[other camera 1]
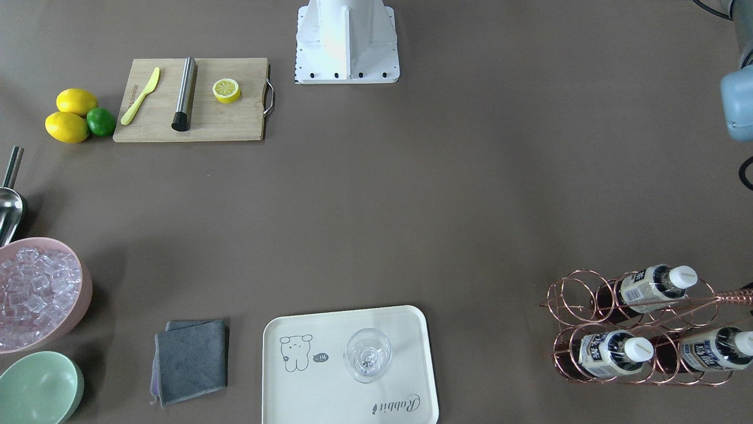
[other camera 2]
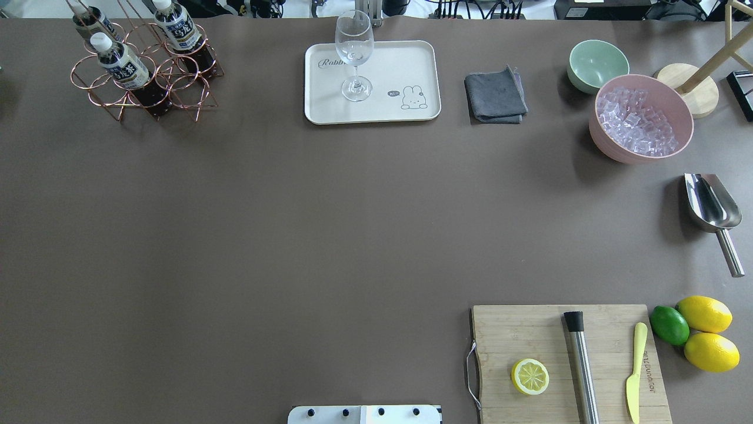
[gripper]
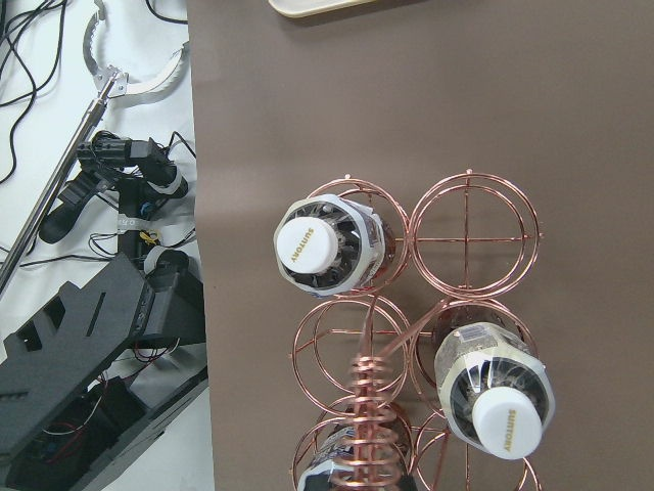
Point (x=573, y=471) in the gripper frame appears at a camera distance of forty-four centimetres.
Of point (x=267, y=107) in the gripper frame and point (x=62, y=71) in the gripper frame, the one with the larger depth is point (x=62, y=71) in the gripper frame.
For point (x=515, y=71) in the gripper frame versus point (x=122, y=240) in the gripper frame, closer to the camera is point (x=515, y=71) in the gripper frame.
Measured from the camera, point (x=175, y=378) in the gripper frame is sixty-one centimetres away.
